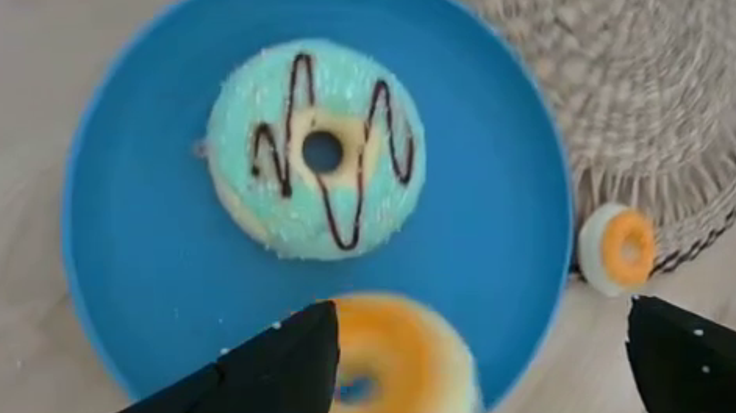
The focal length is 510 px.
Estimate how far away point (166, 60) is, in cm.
17.3
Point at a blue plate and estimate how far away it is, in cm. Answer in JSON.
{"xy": [180, 287], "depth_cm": 18.1}
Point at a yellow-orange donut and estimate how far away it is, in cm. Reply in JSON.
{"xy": [405, 357], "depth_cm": 18.4}
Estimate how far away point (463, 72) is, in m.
0.23
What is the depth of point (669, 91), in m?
0.33
